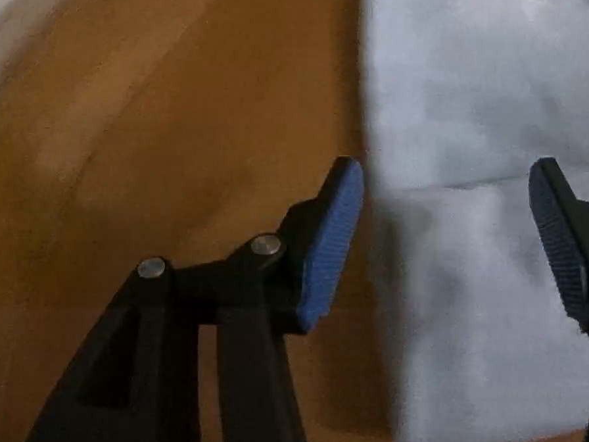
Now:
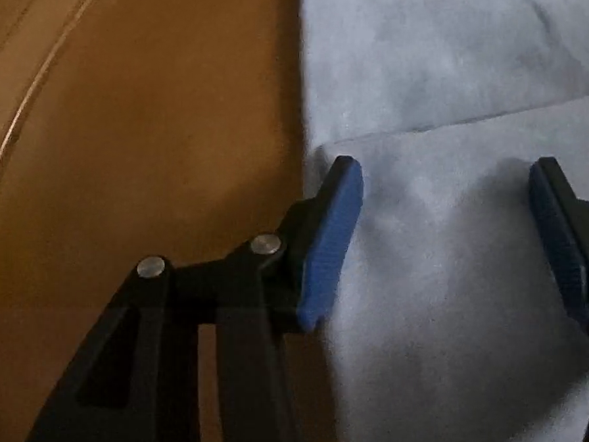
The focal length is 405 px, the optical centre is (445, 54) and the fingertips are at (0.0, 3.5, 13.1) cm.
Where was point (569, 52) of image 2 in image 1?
[575, 133]
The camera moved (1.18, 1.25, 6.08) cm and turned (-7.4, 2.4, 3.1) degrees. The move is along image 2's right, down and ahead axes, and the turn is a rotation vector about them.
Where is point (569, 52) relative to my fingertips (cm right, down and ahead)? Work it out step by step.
Match in image 1: (575, 133)
Lens distortion: too large to triangulate
Depth by eye ≈ 16.0 cm
Right of the camera ≈ 5.1 cm
Down from the camera ≈ -0.1 cm
Offset = (right, down, depth) - fingertips = (5.1, -0.1, 16.0) - (0.0, 3.5, 13.1) = (5.1, -3.6, 2.9) cm
Between the fingers? no
